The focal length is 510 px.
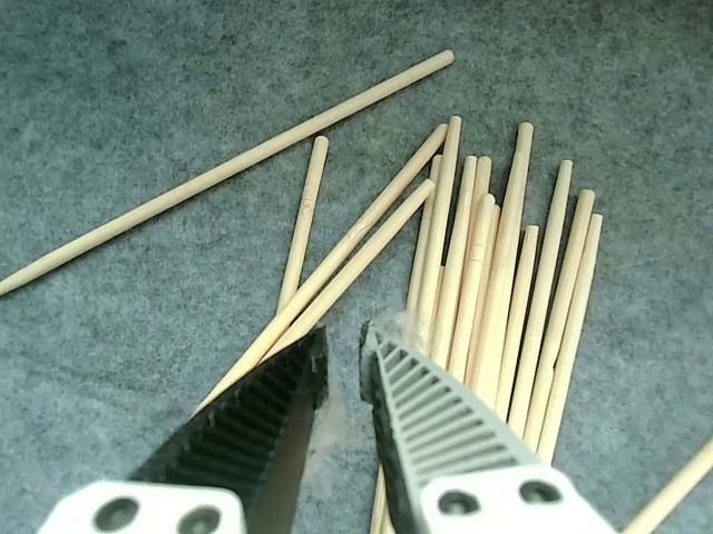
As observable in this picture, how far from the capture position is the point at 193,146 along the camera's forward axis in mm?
183

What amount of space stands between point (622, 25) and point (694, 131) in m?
0.051

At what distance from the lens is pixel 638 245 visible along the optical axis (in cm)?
18.9

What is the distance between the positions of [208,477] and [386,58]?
0.163 metres

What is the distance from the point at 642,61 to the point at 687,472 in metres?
0.154

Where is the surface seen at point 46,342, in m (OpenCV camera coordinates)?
(-0.100, 0.026, 0.170)

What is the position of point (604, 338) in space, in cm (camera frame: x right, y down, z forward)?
(9.3, 2.7, 18.4)

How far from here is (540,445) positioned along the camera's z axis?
172mm

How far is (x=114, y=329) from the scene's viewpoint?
172mm

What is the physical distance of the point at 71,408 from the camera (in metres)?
0.167

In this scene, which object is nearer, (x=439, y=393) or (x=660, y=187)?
(x=439, y=393)

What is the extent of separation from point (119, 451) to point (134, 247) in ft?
0.222

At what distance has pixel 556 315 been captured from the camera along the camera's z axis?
0.179 m

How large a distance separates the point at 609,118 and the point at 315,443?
6.40 inches

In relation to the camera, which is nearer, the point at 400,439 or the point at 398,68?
the point at 400,439

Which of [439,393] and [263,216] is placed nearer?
[439,393]

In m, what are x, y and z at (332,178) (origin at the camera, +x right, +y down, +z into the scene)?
(-0.005, -0.031, 0.185)

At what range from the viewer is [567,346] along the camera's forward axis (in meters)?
0.178

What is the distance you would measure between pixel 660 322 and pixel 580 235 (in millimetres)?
44

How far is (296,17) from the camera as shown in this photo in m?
0.194

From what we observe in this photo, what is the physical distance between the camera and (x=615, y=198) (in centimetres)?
19.1
